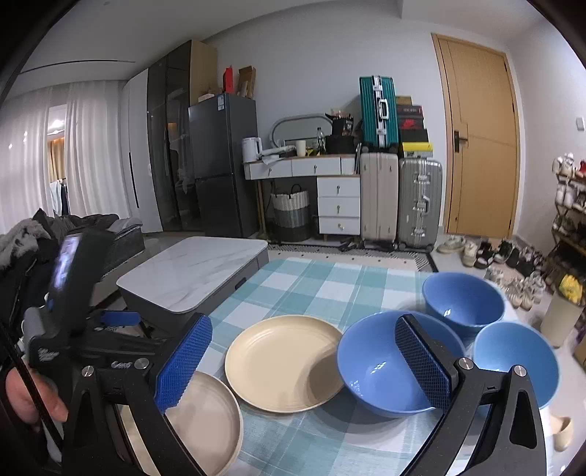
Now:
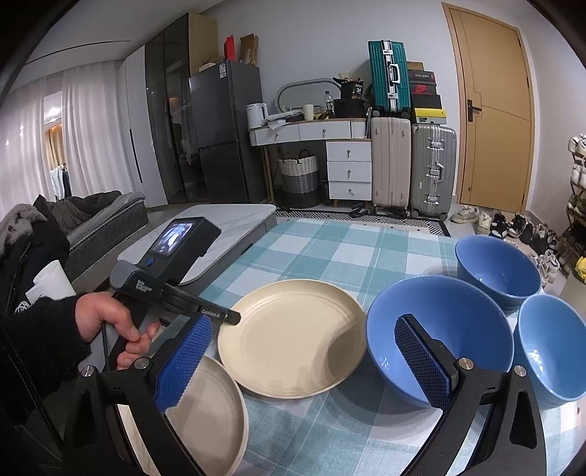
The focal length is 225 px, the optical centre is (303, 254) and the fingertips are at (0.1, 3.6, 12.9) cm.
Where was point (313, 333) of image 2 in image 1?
[298, 359]
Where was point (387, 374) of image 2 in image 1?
[358, 393]
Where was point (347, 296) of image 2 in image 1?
[330, 326]
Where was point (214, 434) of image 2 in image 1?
[213, 437]
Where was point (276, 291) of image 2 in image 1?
[269, 326]
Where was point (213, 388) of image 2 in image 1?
[212, 399]
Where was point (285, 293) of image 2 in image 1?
[277, 327]
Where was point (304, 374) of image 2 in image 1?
[290, 393]
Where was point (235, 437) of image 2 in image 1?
[232, 438]
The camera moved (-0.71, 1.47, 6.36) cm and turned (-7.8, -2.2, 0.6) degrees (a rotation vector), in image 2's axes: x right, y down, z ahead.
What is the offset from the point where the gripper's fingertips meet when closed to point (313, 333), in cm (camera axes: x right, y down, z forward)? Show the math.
Match in image 1: (298, 359)
Lens distortion: small
Corrected for the turn = (298, 359) rotated by (7.8, 2.2, -0.6) degrees = (308, 324)
Parallax in y = 324 - 333 = -9 px, too small to triangulate
Depth ≈ 29.1 cm
Right of the camera ≈ 1.4 cm
Down from the camera ≈ 10.7 cm
From the fingertips = (right, down, depth) - fingertips = (1.4, 10.7, 29.1) - (0.1, 3.6, 12.9) = (1.3, 7.1, 16.2) cm
Would closing now pinch that exact spot? no
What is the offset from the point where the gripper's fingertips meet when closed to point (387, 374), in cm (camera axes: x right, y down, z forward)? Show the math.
Match in image 1: (358, 393)
Lens distortion: too large to triangulate
Depth ≈ 15.2 cm
Right of the camera ≈ 6.7 cm
Down from the camera ≈ 9.6 cm
From the fingertips = (right, down, depth) - fingertips = (6.7, 9.6, 15.2) - (0.1, 3.6, 12.9) = (6.6, 6.0, 2.3) cm
Would closing now pinch that exact spot? no
